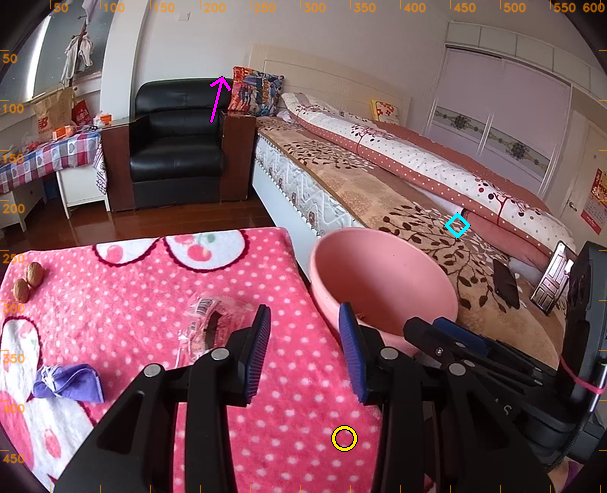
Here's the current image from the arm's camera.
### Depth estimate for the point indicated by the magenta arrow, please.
Its depth is about 52.5 in.

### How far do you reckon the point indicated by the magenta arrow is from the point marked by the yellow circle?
My estimate is 78.2 in.

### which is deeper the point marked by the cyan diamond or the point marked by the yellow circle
The point marked by the cyan diamond sits farther back.

